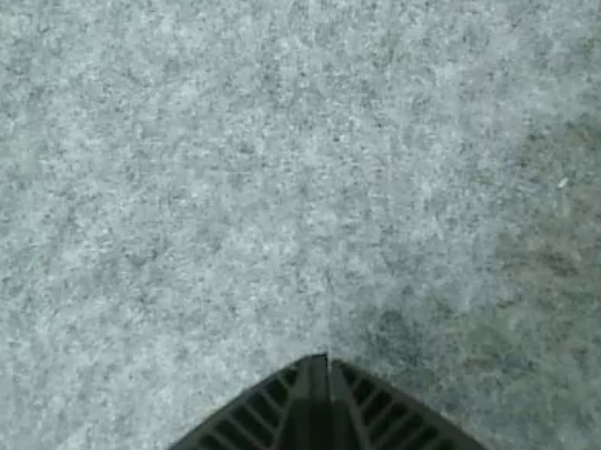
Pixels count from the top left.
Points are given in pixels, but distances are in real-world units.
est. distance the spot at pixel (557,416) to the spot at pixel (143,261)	4.0 inches
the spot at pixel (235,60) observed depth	7.0 inches
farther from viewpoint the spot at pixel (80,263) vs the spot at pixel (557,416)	the spot at pixel (80,263)
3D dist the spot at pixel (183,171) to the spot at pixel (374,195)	1.9 inches
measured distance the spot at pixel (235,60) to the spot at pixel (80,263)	2.5 inches
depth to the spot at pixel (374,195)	6.3 inches
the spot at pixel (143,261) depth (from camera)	6.7 inches
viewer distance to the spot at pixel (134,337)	6.5 inches
